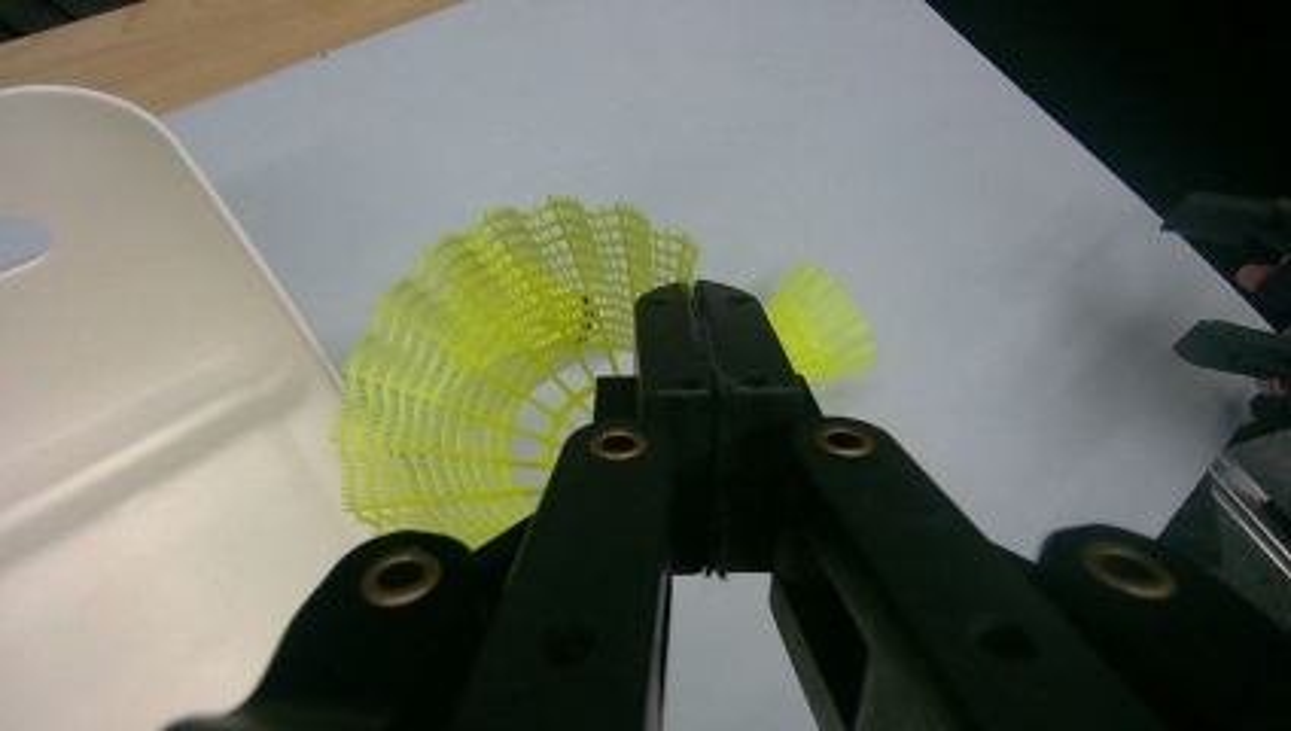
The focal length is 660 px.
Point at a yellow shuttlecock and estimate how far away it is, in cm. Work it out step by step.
Position in the image: (814, 312)
Endpoints: (791, 273), (845, 372)
Size in the image = √((845 - 791)² + (372 - 273)²) = 113 px
Physical size ≈ 5.5 cm
Distance from the camera = focal length · physical size / size in the image = 660 · 5.5 / 113 = 32.1 cm
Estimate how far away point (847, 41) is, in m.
0.465
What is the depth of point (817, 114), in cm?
43.2
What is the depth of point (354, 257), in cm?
33.0
